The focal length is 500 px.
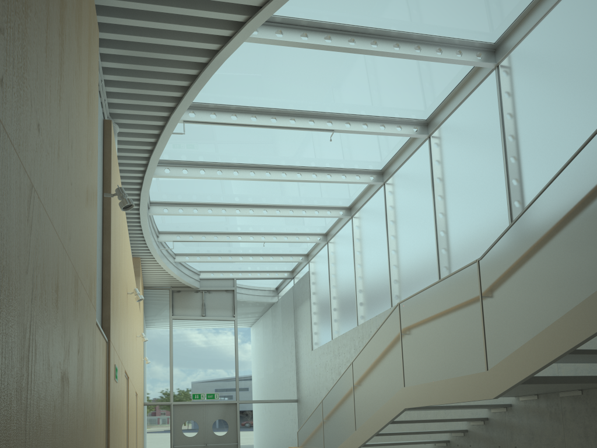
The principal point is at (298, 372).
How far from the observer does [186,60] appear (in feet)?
18.0

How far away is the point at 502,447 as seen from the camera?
644cm

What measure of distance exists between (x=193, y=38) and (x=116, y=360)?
348cm

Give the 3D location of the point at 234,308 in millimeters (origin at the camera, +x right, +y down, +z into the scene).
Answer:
(-2022, -2028, 15686)

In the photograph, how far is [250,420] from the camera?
15.4 meters

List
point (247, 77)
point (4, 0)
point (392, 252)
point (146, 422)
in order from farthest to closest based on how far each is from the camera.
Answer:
point (146, 422), point (392, 252), point (247, 77), point (4, 0)

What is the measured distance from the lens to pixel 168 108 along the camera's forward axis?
21.0 ft

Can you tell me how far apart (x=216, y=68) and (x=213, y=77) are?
3.42 feet

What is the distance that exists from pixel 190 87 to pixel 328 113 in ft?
8.22

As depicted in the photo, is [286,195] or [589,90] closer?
[589,90]

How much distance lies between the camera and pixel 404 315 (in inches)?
226

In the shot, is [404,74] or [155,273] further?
[155,273]

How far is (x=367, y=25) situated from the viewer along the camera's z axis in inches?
232

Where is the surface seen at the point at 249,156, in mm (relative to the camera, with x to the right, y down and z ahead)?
(-852, -3785, 8672)

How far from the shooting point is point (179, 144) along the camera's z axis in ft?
26.6

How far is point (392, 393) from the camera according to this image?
605cm

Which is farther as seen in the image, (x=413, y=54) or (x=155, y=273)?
(x=155, y=273)

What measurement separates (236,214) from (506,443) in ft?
23.9

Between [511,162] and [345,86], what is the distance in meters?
2.56

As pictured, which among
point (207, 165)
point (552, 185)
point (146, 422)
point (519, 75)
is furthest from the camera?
point (146, 422)

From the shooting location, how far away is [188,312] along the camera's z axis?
15.3m

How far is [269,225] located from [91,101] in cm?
916

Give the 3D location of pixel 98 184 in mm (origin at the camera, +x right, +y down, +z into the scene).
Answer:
(-1679, -1583, 4165)
